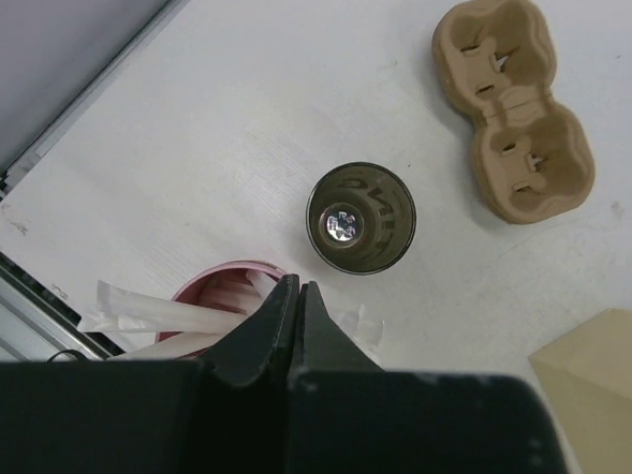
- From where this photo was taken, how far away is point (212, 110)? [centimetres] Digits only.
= 41.4
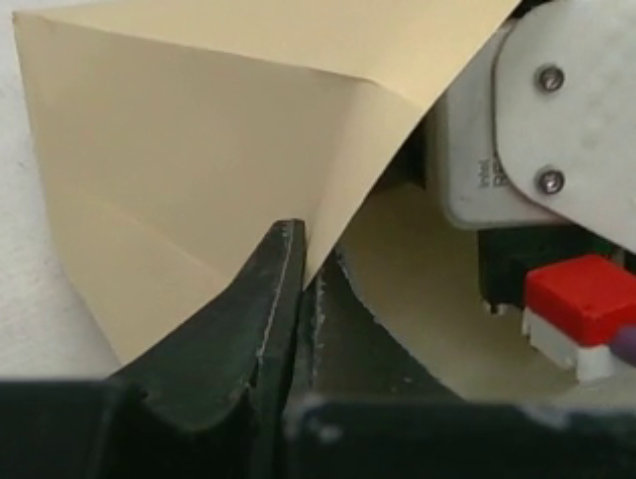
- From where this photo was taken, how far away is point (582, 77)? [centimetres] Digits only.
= 14.7
